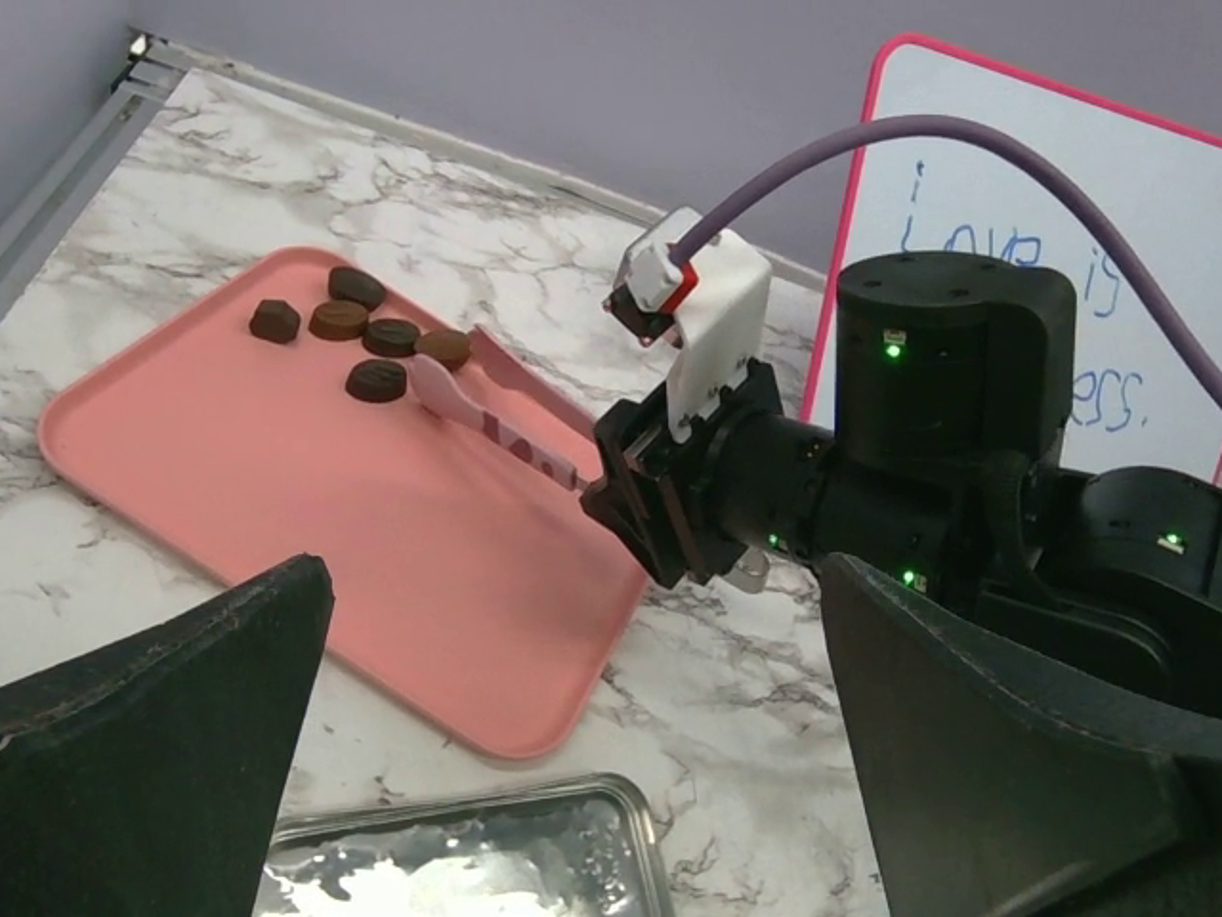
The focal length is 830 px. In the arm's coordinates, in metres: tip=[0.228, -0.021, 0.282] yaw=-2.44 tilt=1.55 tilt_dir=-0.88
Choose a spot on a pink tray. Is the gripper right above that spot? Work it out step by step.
Pink tray: pixel (209, 434)
Spot straight below the gripper: (364, 891)
Offset right in the picture ≈ -0.121 m
Offset up in the picture ≈ 0.213 m
Picture right, in the arm's axes = (cos(yaw), sin(yaw)) = (cos(-2.44), sin(-2.44)) = (-0.764, -0.645)
Picture up, in the arm's axes = (-sin(yaw), cos(yaw)) = (0.645, -0.764)
Move = offset right × picture right + offset up × picture up = -0.121 × (-0.764, -0.645) + 0.213 × (0.645, -0.764) = (0.230, -0.085) m
New position = tip + move = (0.228, -0.021) + (0.230, -0.085) = (0.458, -0.106) m
Distance to move = √(0.230² + (-0.085)²) = 0.245 m
Lined up (within 0.02 m)? 0.245 ≥ 0.02, so no
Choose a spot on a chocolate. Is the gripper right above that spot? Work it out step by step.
Chocolate: pixel (377, 381)
Spot straight below the gripper: (364, 891)
Offset right in the picture ≈ -0.042 m
Offset up in the picture ≈ 0.268 m
Picture right, in the arm's axes = (cos(yaw), sin(yaw)) = (cos(-2.44), sin(-2.44)) = (-0.764, -0.645)
Picture up, in the arm's axes = (-sin(yaw), cos(yaw)) = (0.645, -0.764)
Move = offset right × picture right + offset up × picture up = -0.042 × (-0.764, -0.645) + 0.268 × (0.645, -0.764) = (0.205, -0.178) m
New position = tip + move = (0.228, -0.021) + (0.205, -0.178) = (0.433, -0.199) m
Distance to move = √(0.205² + (-0.178)²) = 0.271 m
Lined up (within 0.02 m)? 0.271 ≥ 0.02, so no
